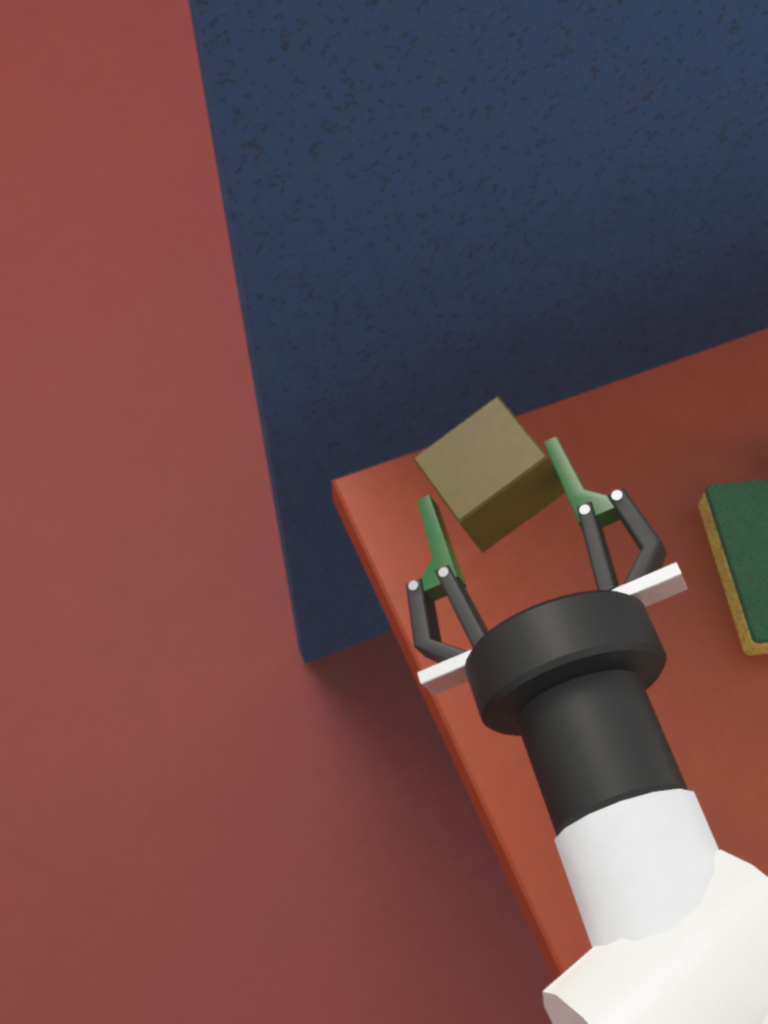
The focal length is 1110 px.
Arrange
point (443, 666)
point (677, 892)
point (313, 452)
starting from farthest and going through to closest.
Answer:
1. point (313, 452)
2. point (443, 666)
3. point (677, 892)

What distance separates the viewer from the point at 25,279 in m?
1.63

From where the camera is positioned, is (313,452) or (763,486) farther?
(313,452)

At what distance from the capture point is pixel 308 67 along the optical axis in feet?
2.07

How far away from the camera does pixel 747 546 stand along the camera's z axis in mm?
687

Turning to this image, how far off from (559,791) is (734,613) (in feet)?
0.99

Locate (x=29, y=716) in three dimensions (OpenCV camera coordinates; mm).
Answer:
(-413, 238, 1289)

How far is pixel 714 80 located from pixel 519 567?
37.2 centimetres

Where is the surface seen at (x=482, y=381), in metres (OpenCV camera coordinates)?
(0.086, -0.114, 0.970)

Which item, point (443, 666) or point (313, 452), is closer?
point (443, 666)

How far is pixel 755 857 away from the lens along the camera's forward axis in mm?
615

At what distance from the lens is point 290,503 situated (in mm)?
1009

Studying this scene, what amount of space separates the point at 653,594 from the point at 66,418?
118.6cm

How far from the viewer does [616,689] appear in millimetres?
432

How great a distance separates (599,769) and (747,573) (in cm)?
30.4

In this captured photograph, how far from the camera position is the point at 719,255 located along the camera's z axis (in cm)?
95.5

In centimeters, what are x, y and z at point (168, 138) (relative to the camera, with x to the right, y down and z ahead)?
(-34.7, -60.2, 178.5)

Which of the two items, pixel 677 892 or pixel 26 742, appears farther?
pixel 26 742

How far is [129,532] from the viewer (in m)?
1.41

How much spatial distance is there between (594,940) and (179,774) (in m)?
0.92

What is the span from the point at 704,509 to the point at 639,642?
1.005ft

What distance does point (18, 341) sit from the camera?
1.57 metres

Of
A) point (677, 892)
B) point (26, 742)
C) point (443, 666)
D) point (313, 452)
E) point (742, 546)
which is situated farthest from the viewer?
point (26, 742)
